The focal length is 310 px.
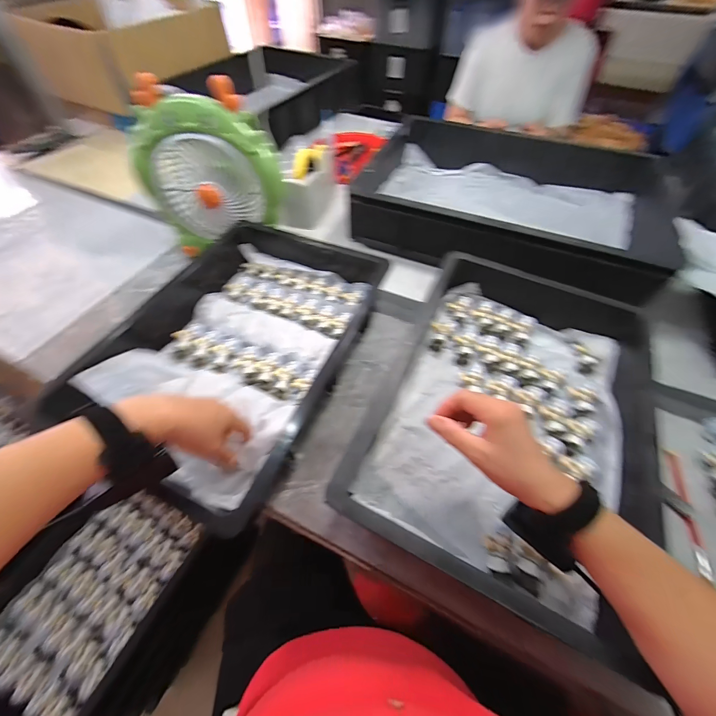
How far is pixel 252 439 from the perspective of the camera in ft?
1.23

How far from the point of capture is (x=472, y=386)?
459mm

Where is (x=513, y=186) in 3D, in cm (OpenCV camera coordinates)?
(37.6, -41.3, 74.3)

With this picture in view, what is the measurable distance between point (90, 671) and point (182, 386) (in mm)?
651

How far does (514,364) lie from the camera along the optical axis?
1.590ft

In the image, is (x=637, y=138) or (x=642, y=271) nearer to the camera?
(x=642, y=271)

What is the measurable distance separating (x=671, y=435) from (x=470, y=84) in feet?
3.78

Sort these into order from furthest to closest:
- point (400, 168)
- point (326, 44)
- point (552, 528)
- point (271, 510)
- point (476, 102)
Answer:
point (326, 44)
point (476, 102)
point (400, 168)
point (271, 510)
point (552, 528)

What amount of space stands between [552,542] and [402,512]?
154 millimetres

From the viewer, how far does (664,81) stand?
64.25 inches

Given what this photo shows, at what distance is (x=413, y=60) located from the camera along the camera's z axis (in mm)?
1679

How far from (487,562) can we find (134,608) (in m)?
0.74

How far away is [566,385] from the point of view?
1.546ft

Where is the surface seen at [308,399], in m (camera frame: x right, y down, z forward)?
(-0.058, 0.050, 0.365)

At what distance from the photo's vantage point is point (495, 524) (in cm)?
36.0

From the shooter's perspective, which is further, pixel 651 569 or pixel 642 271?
pixel 642 271

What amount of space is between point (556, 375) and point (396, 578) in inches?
14.42

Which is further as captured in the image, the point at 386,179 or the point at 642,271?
the point at 386,179

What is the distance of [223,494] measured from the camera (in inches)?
14.17

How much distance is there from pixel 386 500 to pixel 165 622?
0.64 metres

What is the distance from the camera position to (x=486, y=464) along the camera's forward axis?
0.28m

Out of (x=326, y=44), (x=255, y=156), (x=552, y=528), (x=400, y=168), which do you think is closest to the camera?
(x=552, y=528)

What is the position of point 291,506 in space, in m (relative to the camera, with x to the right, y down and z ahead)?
(-0.083, 0.186, 0.386)
